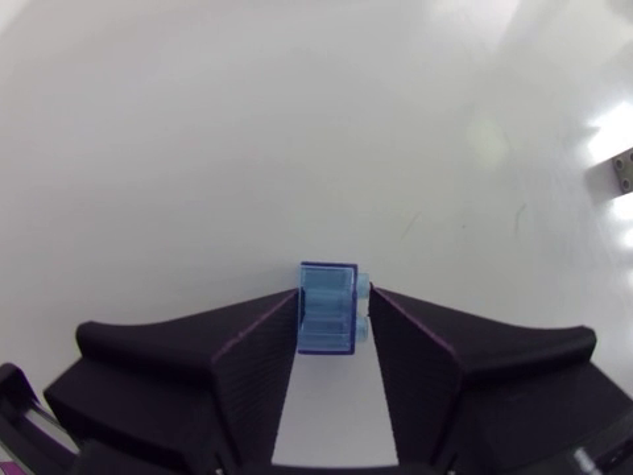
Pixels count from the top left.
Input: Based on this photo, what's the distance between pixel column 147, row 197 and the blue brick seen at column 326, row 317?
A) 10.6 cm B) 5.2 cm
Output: A
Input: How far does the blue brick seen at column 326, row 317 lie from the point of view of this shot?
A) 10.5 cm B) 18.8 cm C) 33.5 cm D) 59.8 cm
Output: A
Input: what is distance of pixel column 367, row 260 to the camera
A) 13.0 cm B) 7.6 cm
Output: A
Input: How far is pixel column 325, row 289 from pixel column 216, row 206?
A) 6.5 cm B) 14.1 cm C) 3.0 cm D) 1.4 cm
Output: A
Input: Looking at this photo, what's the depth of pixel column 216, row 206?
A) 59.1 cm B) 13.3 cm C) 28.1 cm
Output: B
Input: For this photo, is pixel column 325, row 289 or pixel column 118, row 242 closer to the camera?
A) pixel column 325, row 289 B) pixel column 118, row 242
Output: A
